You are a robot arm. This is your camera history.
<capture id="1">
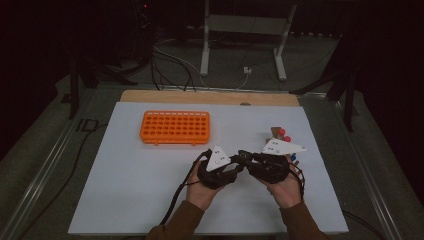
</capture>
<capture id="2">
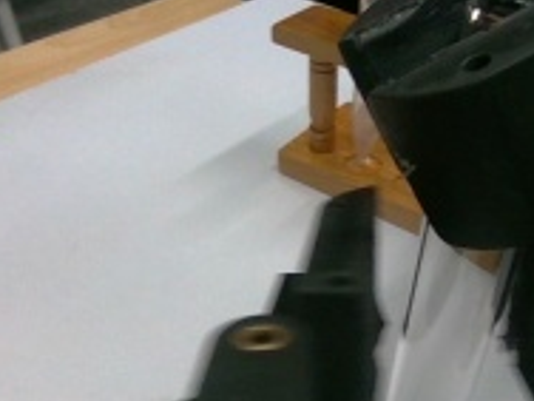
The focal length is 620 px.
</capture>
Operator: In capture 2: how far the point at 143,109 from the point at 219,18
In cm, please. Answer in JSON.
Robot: {"value_cm": 14.1}
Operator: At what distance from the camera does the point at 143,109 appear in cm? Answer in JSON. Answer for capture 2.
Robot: {"value_cm": 40.5}
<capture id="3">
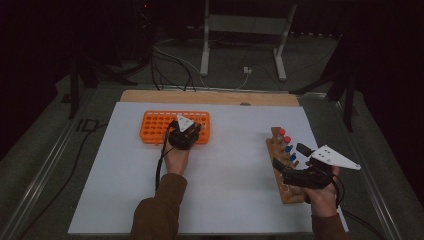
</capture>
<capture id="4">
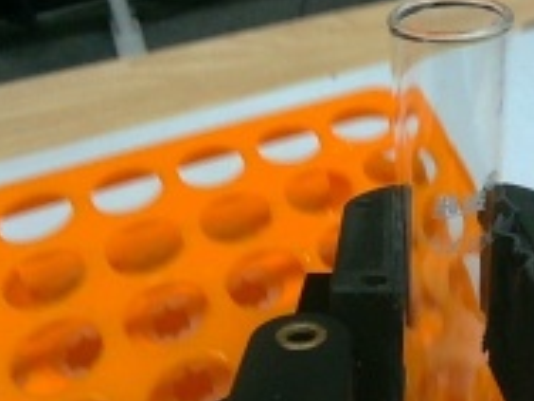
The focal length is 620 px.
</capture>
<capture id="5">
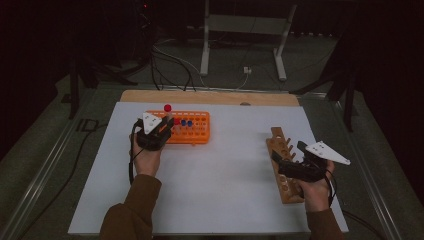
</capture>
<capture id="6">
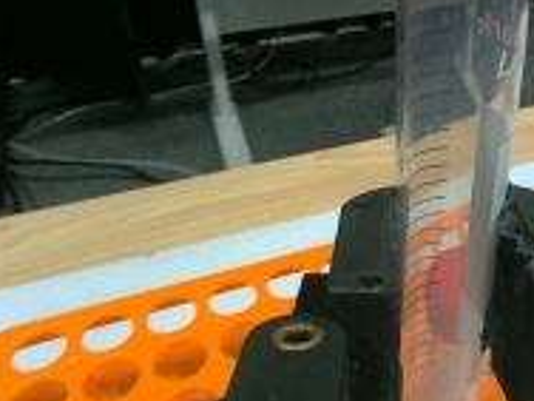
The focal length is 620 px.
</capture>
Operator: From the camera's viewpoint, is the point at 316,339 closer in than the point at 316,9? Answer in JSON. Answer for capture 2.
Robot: {"value": true}
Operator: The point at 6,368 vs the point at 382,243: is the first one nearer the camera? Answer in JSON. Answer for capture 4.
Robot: {"value": false}
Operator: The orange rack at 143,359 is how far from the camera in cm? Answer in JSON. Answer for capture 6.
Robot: {"value_cm": 22.1}
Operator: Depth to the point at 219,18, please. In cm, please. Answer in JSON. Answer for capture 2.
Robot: {"value_cm": 50.9}
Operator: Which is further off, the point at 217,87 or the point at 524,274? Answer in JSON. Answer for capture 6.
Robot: {"value": "point at 217,87"}
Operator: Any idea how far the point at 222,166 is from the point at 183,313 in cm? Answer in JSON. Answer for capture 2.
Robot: {"value_cm": 10.6}
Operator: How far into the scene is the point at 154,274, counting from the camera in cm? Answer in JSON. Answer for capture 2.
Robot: {"value_cm": 29.2}
